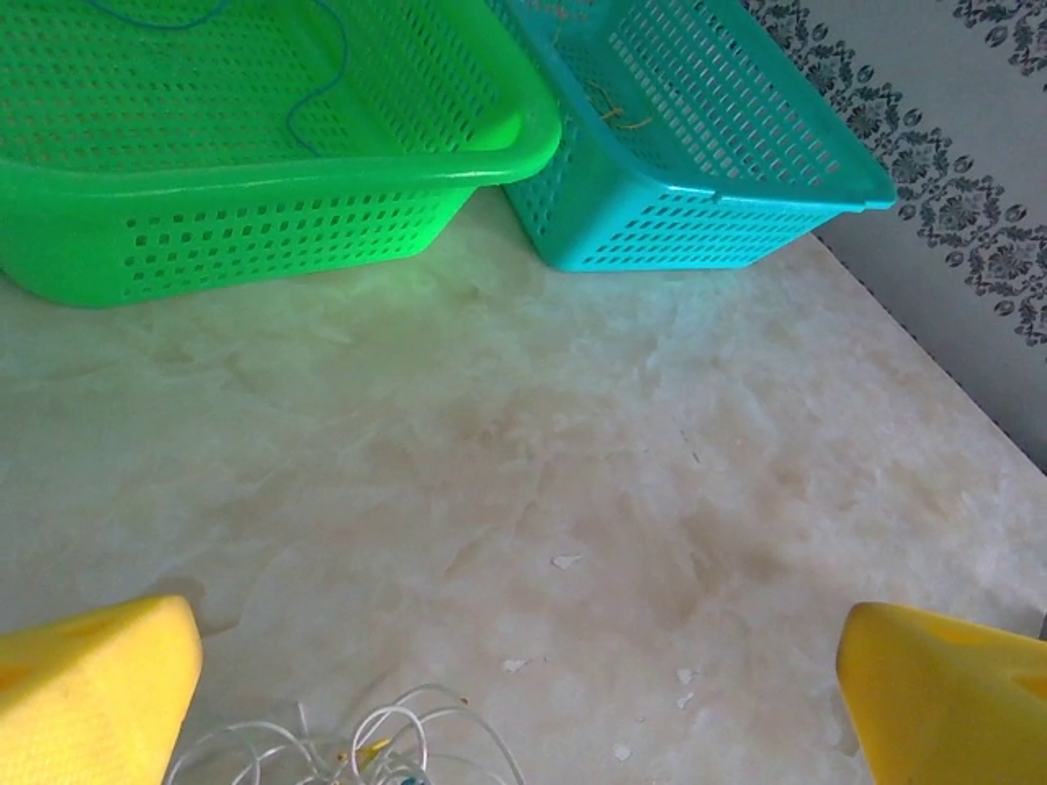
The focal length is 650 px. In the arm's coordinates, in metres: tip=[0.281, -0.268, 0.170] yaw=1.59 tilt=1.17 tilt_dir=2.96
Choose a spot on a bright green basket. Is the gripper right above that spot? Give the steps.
Bright green basket: at (157, 179)
Going straight down, the gripper lands at: (308, 775)
Gap right in the image: about -0.090 m
Gap up in the image: about 0.132 m
Image right, in the arm's axes = (cos(yaw), sin(yaw)) = (cos(1.59), sin(1.59)) = (-0.019, 1.000)
Image up, in the arm's axes = (-sin(yaw), cos(yaw)) = (-1.000, -0.019)
Move = gap right * image right + gap up * image up = -0.090 * (-0.019, 1.000) + 0.132 * (-1.000, -0.019) = (-0.130, -0.093) m
Target = tip + move = (0.281, -0.268) + (-0.130, -0.093) = (0.151, -0.361) m
Distance to move = sqrt((-0.130)^2 + (-0.093)^2) = 0.160 m
Lined up (within 0.02 m)? 0.160 >= 0.02, so no
